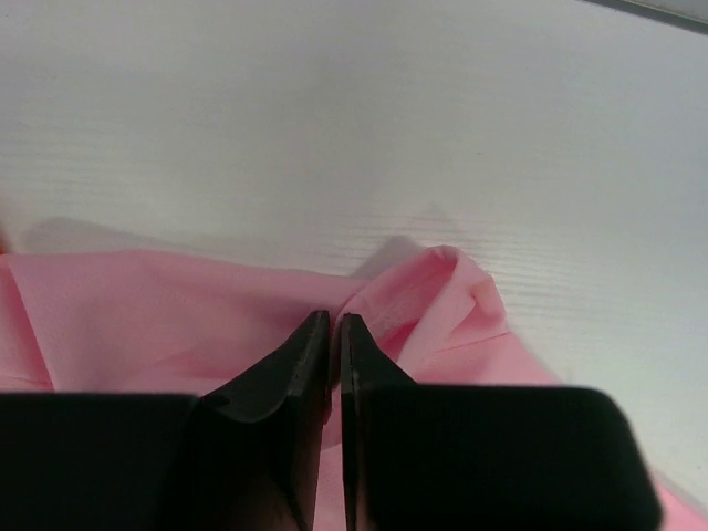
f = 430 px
Depth reading at the point at (217, 352)?
1) 14.8in 2) 9.3in 3) 3.7in 4) 5.8in

4

distance from camera to the point at (352, 145)?
1) 13.4in 2) 6.1in

2

does the point at (107, 242) exceed 9in in distance from the camera
1) Yes 2) No

2

